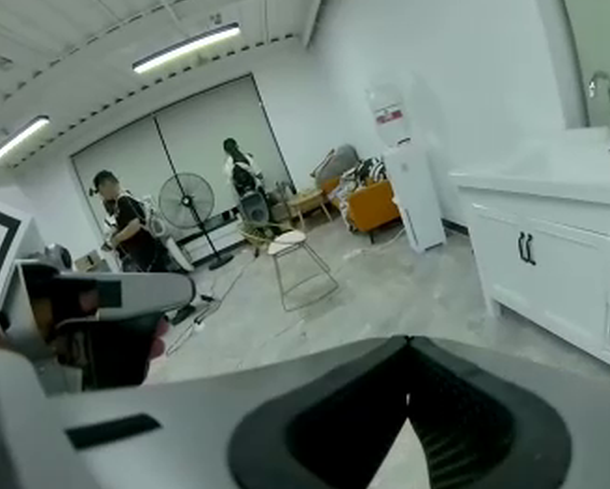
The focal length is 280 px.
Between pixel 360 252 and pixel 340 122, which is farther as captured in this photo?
pixel 340 122

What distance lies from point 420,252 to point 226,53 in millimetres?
4071

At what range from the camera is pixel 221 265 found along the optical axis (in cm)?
429.0

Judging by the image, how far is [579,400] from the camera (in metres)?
0.046

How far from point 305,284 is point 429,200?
1302 millimetres

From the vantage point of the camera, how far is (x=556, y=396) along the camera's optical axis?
0.051 meters

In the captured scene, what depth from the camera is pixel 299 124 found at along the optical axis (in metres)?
4.361

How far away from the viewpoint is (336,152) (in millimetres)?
4063

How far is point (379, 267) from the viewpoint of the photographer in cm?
221.9

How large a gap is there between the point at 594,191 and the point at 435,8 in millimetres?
1446

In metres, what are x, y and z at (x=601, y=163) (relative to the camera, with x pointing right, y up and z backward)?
(0.887, 0.234, -0.518)

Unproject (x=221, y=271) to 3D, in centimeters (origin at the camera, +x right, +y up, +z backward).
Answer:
(-113.9, -36.9, -405.8)

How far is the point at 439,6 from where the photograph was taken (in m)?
1.104

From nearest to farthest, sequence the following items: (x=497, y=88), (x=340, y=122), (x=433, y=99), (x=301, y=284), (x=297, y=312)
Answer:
1. (x=497, y=88)
2. (x=433, y=99)
3. (x=297, y=312)
4. (x=301, y=284)
5. (x=340, y=122)

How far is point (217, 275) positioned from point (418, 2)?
12.272 feet

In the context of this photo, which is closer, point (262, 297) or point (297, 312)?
point (297, 312)

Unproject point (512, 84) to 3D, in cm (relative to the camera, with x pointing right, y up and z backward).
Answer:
(89.5, 73.5, -91.1)

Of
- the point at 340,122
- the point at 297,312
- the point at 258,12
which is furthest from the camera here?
the point at 340,122

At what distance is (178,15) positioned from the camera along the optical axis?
232.6cm

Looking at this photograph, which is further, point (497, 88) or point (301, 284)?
point (301, 284)

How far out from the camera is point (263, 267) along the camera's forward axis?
345.5cm

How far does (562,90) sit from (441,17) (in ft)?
2.826

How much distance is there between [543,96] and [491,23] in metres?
0.443
